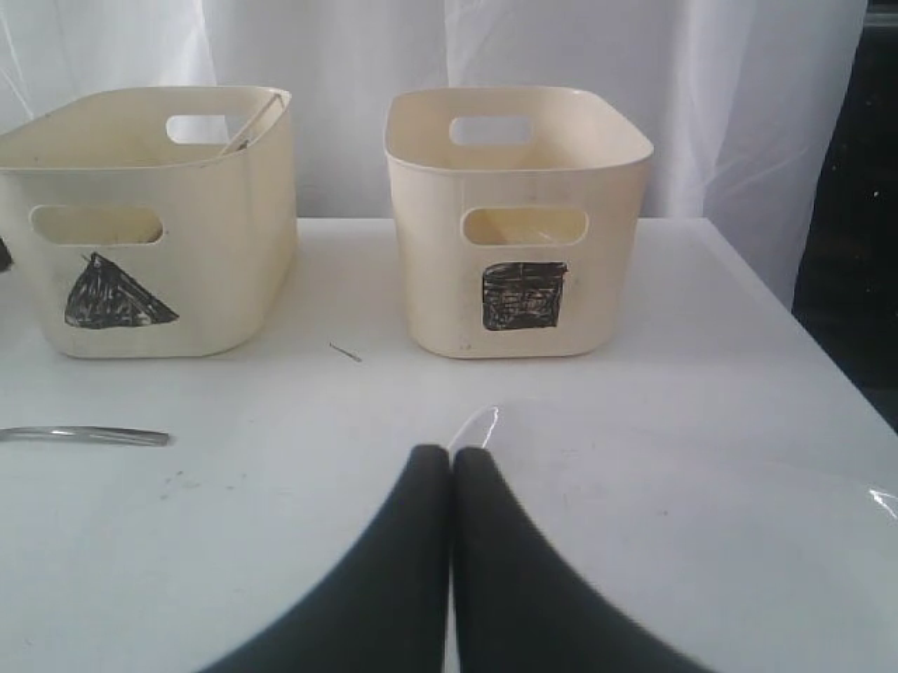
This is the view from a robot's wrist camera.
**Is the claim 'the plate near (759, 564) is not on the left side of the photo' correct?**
Yes

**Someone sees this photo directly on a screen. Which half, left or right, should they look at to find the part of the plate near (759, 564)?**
Right

